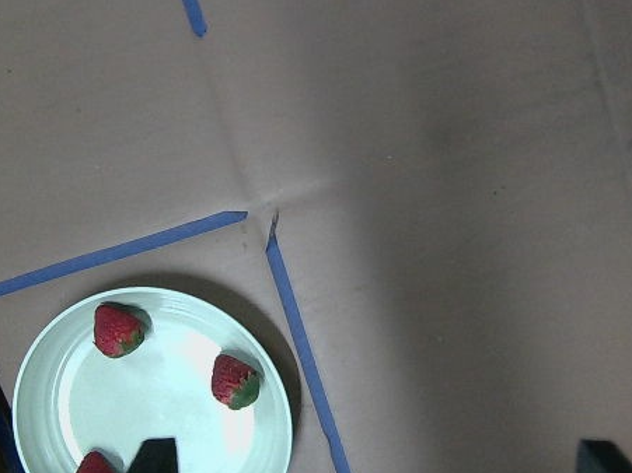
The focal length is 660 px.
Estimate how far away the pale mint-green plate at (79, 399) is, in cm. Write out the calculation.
True size: about 19.4 cm
Edge pixels: (20, 369), (288, 465)
Size in pixels = sqrt((288 - 20)^2 + (465 - 369)^2) = 285 px
Depth = focal length * true size / size in pixels = 660 * 19.4 / 285 = 44.9 cm
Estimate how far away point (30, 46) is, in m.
0.43
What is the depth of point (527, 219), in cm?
42.7
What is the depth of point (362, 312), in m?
0.45
